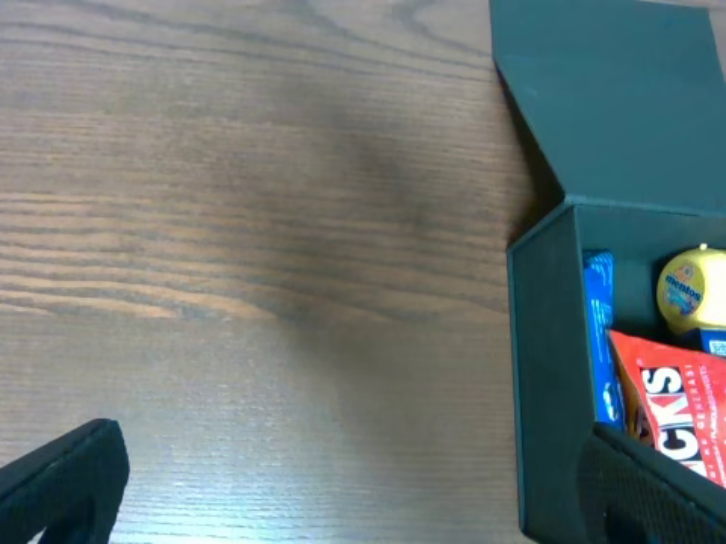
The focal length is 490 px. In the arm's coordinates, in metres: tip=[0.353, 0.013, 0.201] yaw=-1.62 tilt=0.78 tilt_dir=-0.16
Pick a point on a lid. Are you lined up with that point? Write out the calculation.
Lid: at (657, 142)
Where the gripper would land if lowered vertically: (304, 438)
Gap right in the image ≈ 0.223 m
Gap up in the image ≈ 0.188 m
Image right, in the arm's axes = (cos(yaw), sin(yaw)) = (cos(-1.62), sin(-1.62)) = (-0.049, -0.999)
Image up, in the arm's axes = (-sin(yaw), cos(yaw)) = (0.999, -0.049)
Move = gap right * image right + gap up * image up = 0.223 * (-0.049, -0.999) + 0.188 * (0.999, -0.049) = (0.177, -0.232) m
New position = tip + move = (0.353, 0.013) + (0.177, -0.232) = (0.530, -0.219) m
Distance to move = sqrt(0.177^2 + (-0.232)^2) = 0.292 m
Lined up (within 0.02 m)? 0.292 >= 0.02, so no
